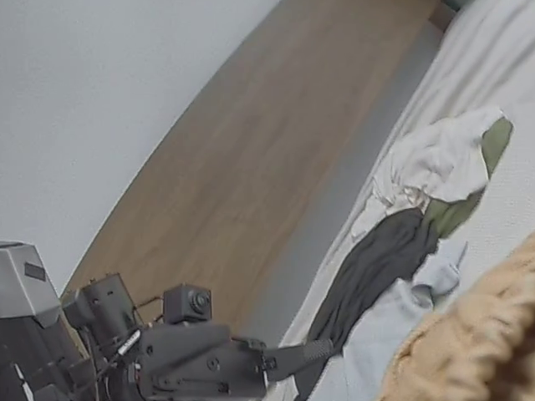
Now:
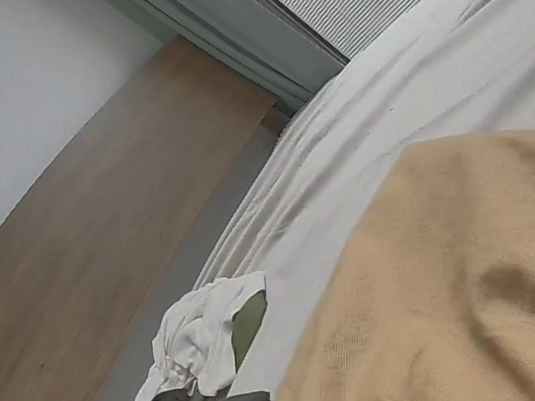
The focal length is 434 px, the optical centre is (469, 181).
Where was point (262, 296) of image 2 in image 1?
[505, 120]
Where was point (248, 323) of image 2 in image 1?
[497, 141]
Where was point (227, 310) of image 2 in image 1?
[473, 132]
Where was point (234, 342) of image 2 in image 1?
[485, 154]
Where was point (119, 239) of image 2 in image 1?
[309, 110]
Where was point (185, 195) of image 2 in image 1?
[367, 74]
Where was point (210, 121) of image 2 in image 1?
[386, 10]
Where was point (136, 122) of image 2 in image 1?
[319, 8]
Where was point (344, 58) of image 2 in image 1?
out of view
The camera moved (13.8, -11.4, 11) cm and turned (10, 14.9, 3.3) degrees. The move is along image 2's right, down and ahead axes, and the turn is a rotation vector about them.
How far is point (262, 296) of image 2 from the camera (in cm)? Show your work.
Same point in image 1: (505, 120)
Lens distortion: too large to triangulate
Depth by eye ≈ 46.9 cm
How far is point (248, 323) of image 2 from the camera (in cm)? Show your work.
Same point in image 1: (497, 141)
Lens distortion: too large to triangulate
Depth by eye ≈ 44.0 cm
